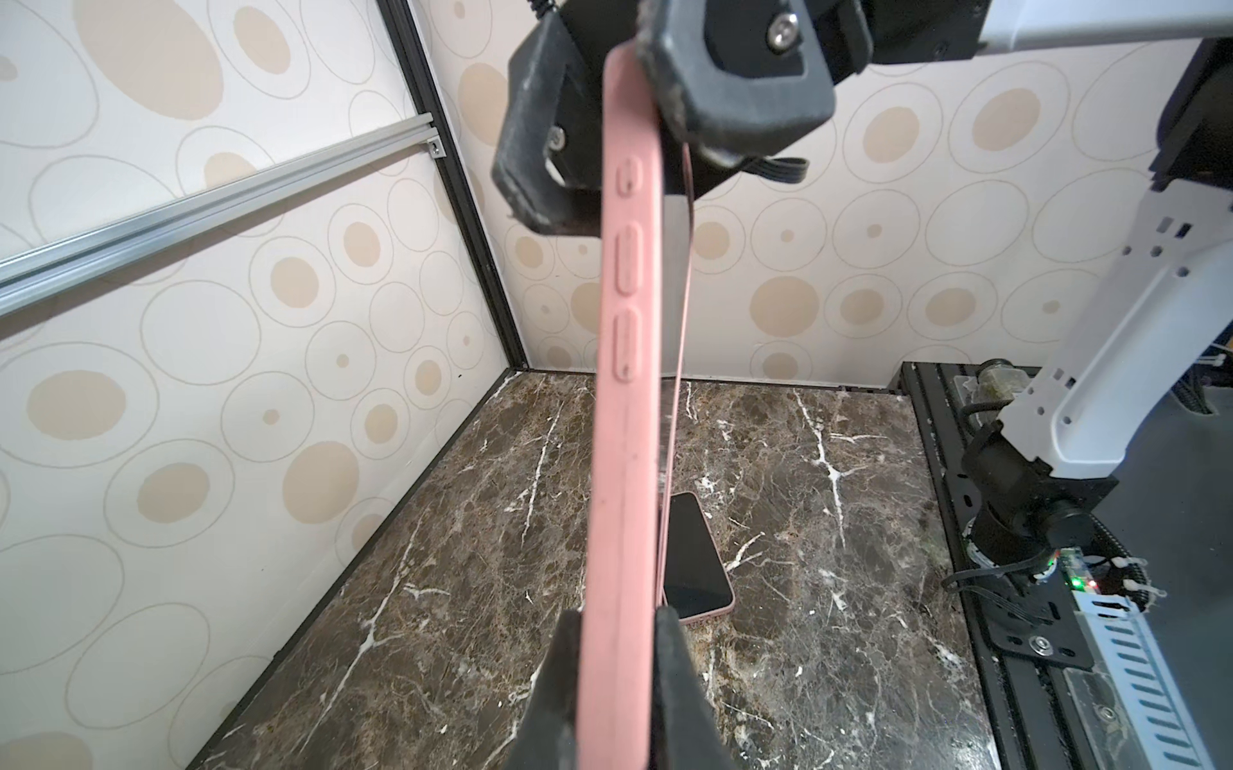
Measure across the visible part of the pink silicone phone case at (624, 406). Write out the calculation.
Physical span ~ 1.0 cm
Edges: (596, 406), (658, 408)
Span in the image = sqrt((658 - 596)**2 + (408 - 406)**2) = 62 px
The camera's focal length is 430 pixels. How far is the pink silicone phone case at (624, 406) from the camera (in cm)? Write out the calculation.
Depth = focal length * physical span / span in the image = 430 * 1.0 / 62 = 6.9 cm
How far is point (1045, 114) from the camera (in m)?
0.477
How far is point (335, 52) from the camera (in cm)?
56.9
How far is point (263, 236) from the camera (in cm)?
50.6
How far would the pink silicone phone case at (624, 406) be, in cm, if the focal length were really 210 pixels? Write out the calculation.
Depth = focal length * physical span / span in the image = 210 * 1.0 / 62 = 3.4 cm
